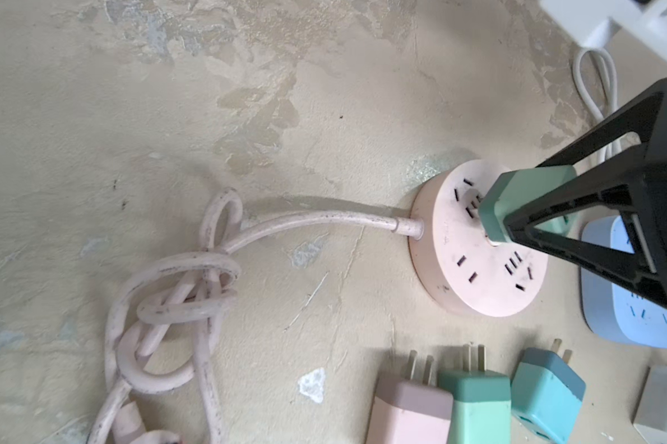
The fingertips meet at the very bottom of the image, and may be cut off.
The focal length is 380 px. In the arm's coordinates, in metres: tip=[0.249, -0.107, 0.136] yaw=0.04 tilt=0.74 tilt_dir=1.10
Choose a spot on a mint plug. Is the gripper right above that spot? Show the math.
Mint plug: at (478, 420)
Where the gripper would land: (263, 346)
Gap right in the image: about 0.123 m
Gap up in the image: about -0.046 m
Image right, in the arm's axes = (cos(yaw), sin(yaw)) = (cos(0.04), sin(0.04)) = (0.999, 0.040)
Image up, in the arm's axes = (-sin(yaw), cos(yaw)) = (-0.040, 0.999)
Move = gap right * image right + gap up * image up = 0.123 * (0.999, 0.040) + (-0.046) * (-0.040, 0.999) = (0.125, -0.041) m
Target = tip + move = (0.249, -0.107) + (0.125, -0.041) = (0.374, -0.148) m
Length of the move = sqrt(0.125^2 + (-0.041)^2) = 0.132 m
Lined up (within 0.02 m)? 0.132 >= 0.02, so no
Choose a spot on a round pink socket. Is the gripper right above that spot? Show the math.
Round pink socket: at (476, 276)
Where the gripper would land: (263, 346)
Gap right in the image: about 0.128 m
Gap up in the image: about 0.035 m
Image right, in the arm's axes = (cos(yaw), sin(yaw)) = (cos(0.04), sin(0.04)) = (0.999, 0.040)
Image up, in the arm's axes = (-sin(yaw), cos(yaw)) = (-0.040, 0.999)
Move = gap right * image right + gap up * image up = 0.128 * (0.999, 0.040) + 0.035 * (-0.040, 0.999) = (0.126, 0.040) m
Target = tip + move = (0.249, -0.107) + (0.126, 0.040) = (0.375, -0.067) m
Length of the move = sqrt(0.126^2 + 0.040^2) = 0.132 m
Lined up (within 0.02 m)? 0.132 >= 0.02, so no
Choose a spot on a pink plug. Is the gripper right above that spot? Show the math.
Pink plug: at (405, 426)
Where the gripper would land: (263, 346)
Gap right in the image: about 0.072 m
Gap up in the image: about -0.042 m
Image right, in the arm's axes = (cos(yaw), sin(yaw)) = (cos(0.04), sin(0.04)) = (0.999, 0.040)
Image up, in the arm's axes = (-sin(yaw), cos(yaw)) = (-0.040, 0.999)
Move = gap right * image right + gap up * image up = 0.072 * (0.999, 0.040) + (-0.042) * (-0.040, 0.999) = (0.074, -0.039) m
Target = tip + move = (0.249, -0.107) + (0.074, -0.039) = (0.323, -0.146) m
Length of the move = sqrt(0.074^2 + (-0.039)^2) = 0.084 m
Lined up (within 0.02 m)? 0.084 >= 0.02, so no
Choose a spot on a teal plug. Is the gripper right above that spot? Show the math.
Teal plug: at (545, 398)
Where the gripper would land: (263, 346)
Gap right in the image: about 0.181 m
Gap up in the image: about -0.041 m
Image right, in the arm's axes = (cos(yaw), sin(yaw)) = (cos(0.04), sin(0.04)) = (0.999, 0.040)
Image up, in the arm's axes = (-sin(yaw), cos(yaw)) = (-0.040, 0.999)
Move = gap right * image right + gap up * image up = 0.181 * (0.999, 0.040) + (-0.041) * (-0.040, 0.999) = (0.182, -0.034) m
Target = tip + move = (0.249, -0.107) + (0.182, -0.034) = (0.431, -0.141) m
Length of the move = sqrt(0.182^2 + (-0.034)^2) = 0.185 m
Lined up (within 0.02 m)? 0.185 >= 0.02, so no
